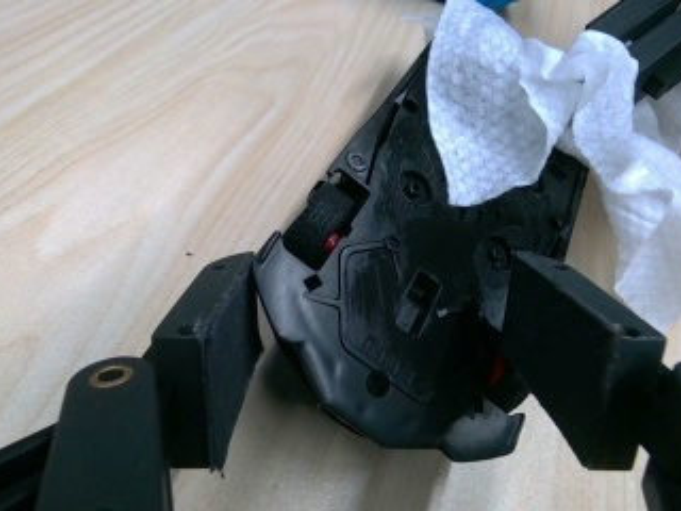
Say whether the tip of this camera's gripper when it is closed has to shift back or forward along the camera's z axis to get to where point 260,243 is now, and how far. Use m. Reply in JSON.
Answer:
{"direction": "forward", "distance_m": 0.024}

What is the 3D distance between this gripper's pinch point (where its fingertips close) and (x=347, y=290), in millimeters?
22

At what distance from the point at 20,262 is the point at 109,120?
0.191 ft

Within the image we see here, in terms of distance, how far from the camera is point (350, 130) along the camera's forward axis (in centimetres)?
17.5

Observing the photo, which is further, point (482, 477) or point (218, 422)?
point (482, 477)

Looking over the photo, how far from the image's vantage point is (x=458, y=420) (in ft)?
0.29

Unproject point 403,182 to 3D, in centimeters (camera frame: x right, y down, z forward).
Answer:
(1.4, -1.6, 10.3)

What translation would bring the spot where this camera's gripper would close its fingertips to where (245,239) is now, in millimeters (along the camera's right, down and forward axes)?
(-38, -12, 24)

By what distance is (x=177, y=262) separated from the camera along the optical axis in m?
0.13

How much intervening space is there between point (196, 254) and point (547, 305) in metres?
0.09

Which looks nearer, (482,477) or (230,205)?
(482,477)

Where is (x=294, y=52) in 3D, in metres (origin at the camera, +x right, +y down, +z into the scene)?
(-0.020, -0.087, 0.197)

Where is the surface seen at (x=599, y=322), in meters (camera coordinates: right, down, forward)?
(0.039, 0.010, 0.069)

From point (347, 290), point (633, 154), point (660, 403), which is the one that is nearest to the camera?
point (660, 403)

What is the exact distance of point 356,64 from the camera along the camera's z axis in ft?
0.66

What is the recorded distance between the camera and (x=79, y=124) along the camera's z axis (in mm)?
148

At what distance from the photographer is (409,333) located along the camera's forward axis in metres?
0.09

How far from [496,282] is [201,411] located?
6.5 cm

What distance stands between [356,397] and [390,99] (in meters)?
0.07

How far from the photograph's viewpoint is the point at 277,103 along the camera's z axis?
0.17 meters

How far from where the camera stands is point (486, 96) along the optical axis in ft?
0.40

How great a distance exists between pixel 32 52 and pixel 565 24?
0.28 m

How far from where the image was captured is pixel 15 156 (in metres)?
0.14

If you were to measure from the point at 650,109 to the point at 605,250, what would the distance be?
0.05 m

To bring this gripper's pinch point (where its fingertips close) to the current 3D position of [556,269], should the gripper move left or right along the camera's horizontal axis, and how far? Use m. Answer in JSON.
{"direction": "right", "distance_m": 0.030}

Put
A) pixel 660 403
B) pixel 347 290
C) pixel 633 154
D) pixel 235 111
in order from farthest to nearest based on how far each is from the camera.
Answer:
1. pixel 235 111
2. pixel 633 154
3. pixel 347 290
4. pixel 660 403
